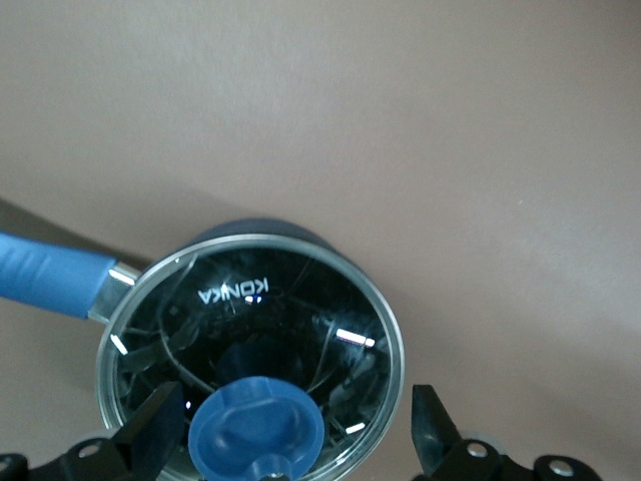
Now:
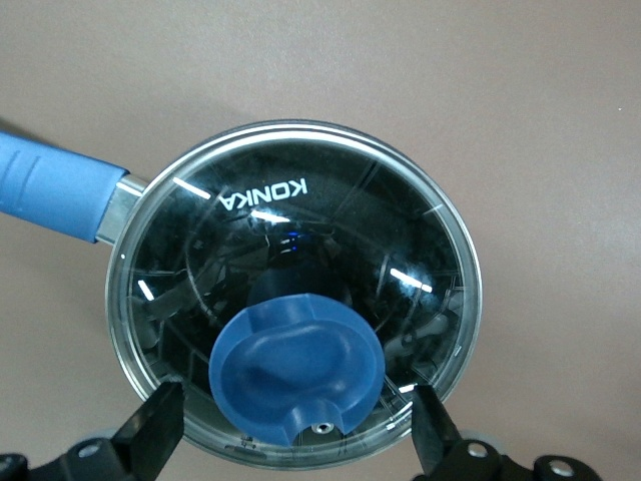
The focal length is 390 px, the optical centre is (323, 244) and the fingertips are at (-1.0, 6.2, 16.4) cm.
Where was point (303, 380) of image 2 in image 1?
[261, 440]
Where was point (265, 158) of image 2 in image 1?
[236, 261]
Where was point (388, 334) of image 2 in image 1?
[333, 384]
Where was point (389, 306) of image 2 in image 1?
[332, 361]
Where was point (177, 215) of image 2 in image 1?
[160, 301]
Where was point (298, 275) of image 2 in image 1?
[260, 353]
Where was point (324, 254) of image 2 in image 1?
[280, 329]
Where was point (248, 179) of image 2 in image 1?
[222, 277]
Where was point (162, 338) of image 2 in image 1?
[132, 389]
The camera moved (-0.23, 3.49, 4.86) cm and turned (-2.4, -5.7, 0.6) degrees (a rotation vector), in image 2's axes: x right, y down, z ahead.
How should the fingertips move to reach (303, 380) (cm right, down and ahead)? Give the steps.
In image 1: (261, 440)
Lens distortion: small
With the camera's turn undone = (261, 440) rotated by (2.4, 5.7, -0.6) degrees = (303, 418)
Shift in y = 418 − 380 = 38 px
Pixels from centre = 418 − 244 = 174 px
Depth = (focal length × move down − pixels from centre × move ahead) / shift = (390 × 3.49 − 174 × 4.86) / 38 = (1361.1 − 845.64) / 38 = 515.46 / 38 = 13.6 cm
Right of the camera = (x − centre x) × depth / focal length = (303 − 323) × 13.6 / 390 = -0.7 cm
Down from the camera = (y − centre y) × depth / focal length = (380 − 244) × 13.6 / 390 = 4.7 cm
From the fingertips = (right, down, depth) − fingertips = (-0.7, 4.7, 13.6) − (-1.0, 6.2, 16.4) = (0.3, -1.5, -2.8) cm
Between the fingers? maybe
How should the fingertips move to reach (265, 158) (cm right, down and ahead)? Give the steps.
In image 1: (236, 261)
Lens distortion: small
With the camera's turn undone = (236, 261) rotated by (2.4, 5.7, -0.6) degrees = (276, 245)
Shift in y = 245 − 158 = 87 px
Pixels from centre = 245 − 244 = 1 px
Depth = (focal length × move down − pixels from centre × move ahead) / shift = (390 × 3.49 − 1 × 4.86) / 87 = (1361.1 − 4.86) / 87 = 1356.24 / 87 = 15.6 cm
Right of the camera = (x − centre x) × depth / focal length = (265 − 323) × 15.6 / 390 = -2.3 cm
Down from the camera = (y − centre y) × depth / focal length = (158 − 244) × 15.6 / 390 = -3.4 cm
From the fingertips = (right, down, depth) − fingertips = (-2.3, -3.4, 15.6) − (-1.0, 6.2, 16.4) = (-1.3, -9.6, -0.8) cm
Between the fingers? no
